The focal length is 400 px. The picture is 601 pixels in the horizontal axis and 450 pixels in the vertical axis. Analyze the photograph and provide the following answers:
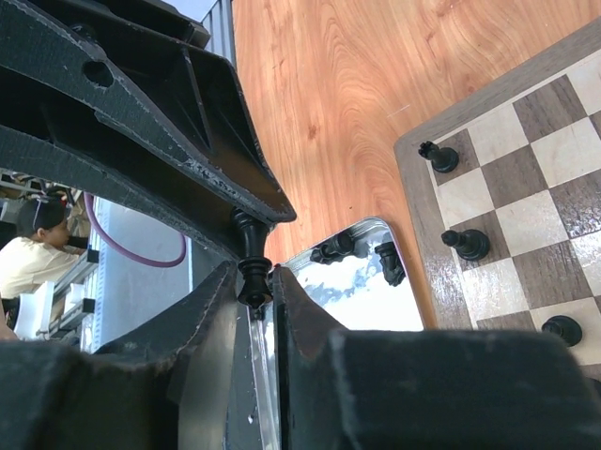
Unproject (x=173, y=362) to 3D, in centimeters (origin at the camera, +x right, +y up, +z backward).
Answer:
(-1.8, -1.9, -5.4)

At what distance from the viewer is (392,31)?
1.242ft

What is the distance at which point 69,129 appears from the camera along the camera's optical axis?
0.441 ft

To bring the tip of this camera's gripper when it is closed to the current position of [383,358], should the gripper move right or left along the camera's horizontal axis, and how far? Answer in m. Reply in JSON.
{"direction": "right", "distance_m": 0.024}

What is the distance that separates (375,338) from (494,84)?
0.927ft

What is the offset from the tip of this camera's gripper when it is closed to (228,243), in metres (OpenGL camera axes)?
(-0.010, 0.010, -0.005)

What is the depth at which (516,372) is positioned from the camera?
0.109ft

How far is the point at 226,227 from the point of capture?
0.505 feet

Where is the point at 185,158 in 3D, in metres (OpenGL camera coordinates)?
(-0.040, 0.023, -0.136)

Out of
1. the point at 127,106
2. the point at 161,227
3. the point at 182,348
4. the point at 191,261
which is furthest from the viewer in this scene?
the point at 161,227

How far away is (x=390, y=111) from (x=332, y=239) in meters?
0.12

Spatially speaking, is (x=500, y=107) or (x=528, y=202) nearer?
(x=528, y=202)

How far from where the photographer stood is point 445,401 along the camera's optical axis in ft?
0.10

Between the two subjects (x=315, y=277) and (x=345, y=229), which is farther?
(x=315, y=277)

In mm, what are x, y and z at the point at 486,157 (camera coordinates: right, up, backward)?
(118, 43, -264)

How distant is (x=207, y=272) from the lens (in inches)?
20.24

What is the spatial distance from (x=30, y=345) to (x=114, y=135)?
12.5cm

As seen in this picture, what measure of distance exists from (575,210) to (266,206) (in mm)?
175

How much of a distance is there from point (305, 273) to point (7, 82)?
0.30 m

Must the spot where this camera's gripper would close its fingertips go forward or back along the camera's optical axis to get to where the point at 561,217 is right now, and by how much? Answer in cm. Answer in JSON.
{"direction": "forward", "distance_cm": 7.9}

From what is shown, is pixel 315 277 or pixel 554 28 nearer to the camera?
pixel 554 28

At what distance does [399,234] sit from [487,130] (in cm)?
10.0

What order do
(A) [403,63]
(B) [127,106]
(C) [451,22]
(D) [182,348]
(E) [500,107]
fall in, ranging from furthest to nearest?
(A) [403,63], (C) [451,22], (E) [500,107], (B) [127,106], (D) [182,348]

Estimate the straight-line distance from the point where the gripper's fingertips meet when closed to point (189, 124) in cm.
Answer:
6.1

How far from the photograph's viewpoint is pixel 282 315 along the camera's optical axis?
0.09 metres

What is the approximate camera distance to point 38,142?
132 mm

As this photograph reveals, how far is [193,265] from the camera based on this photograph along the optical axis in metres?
0.54
